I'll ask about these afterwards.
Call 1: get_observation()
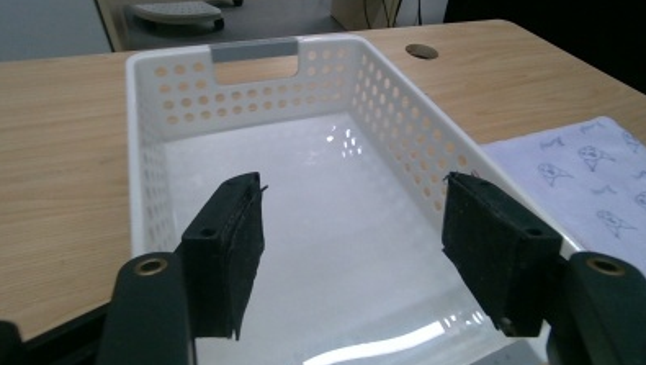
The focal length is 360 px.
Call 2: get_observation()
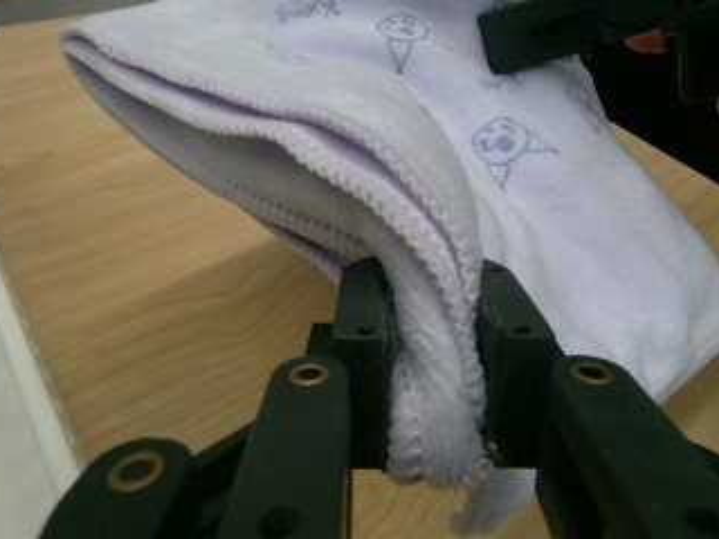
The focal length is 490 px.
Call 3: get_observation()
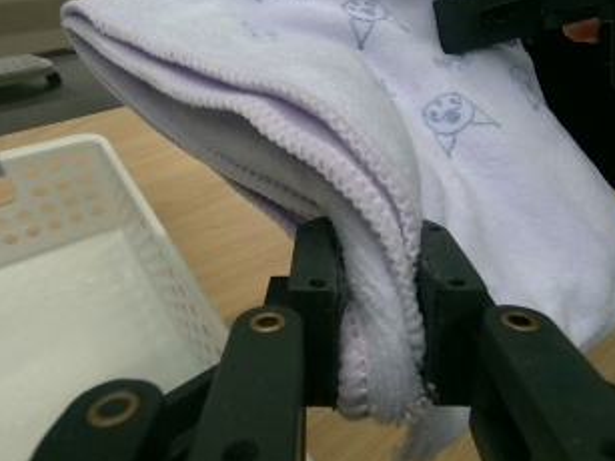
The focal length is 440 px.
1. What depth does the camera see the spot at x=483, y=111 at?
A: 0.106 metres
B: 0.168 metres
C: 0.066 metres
B
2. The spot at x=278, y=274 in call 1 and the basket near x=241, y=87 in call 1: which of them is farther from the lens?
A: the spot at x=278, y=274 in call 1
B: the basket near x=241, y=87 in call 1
B
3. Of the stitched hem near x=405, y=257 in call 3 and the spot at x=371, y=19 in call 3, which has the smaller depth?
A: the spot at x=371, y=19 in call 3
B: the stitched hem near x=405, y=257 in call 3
B
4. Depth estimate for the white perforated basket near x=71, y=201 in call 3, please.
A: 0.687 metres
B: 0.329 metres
B
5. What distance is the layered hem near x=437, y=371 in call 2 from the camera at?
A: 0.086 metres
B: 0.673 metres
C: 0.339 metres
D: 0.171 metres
A
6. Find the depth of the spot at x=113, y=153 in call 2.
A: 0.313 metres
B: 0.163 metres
A
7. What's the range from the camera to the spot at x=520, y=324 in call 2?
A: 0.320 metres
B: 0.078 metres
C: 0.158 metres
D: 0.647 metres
B
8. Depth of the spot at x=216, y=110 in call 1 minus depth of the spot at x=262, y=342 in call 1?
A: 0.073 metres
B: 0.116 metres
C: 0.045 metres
B
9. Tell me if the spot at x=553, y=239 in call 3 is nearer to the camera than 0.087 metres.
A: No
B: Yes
A
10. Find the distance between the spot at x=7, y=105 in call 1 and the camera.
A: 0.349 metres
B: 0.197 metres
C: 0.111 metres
A
